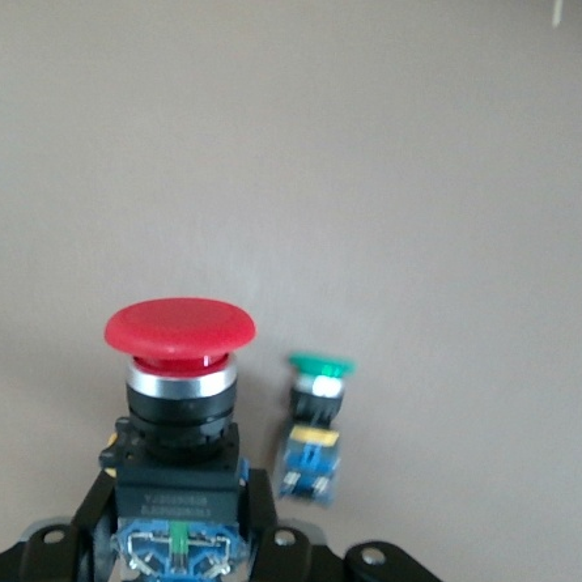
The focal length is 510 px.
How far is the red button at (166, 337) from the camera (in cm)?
12.7
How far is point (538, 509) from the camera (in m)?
0.294
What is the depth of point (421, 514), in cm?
29.7
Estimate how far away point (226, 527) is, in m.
0.131
